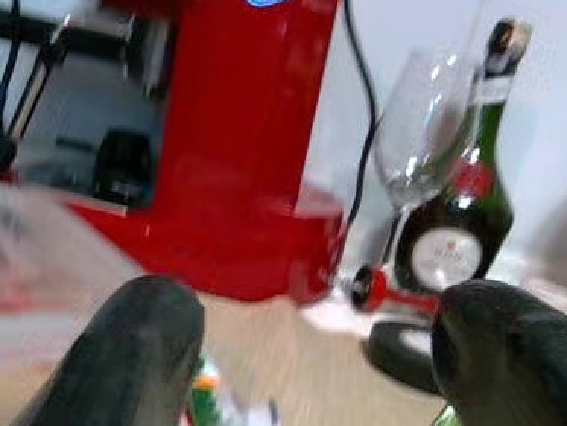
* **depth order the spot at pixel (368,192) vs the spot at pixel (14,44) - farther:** the spot at pixel (368,192)
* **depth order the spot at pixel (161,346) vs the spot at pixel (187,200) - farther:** the spot at pixel (187,200)
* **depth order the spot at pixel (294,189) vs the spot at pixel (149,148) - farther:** the spot at pixel (149,148)
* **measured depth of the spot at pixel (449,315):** 3.8 inches
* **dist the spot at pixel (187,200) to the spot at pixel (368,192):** 8.5 inches
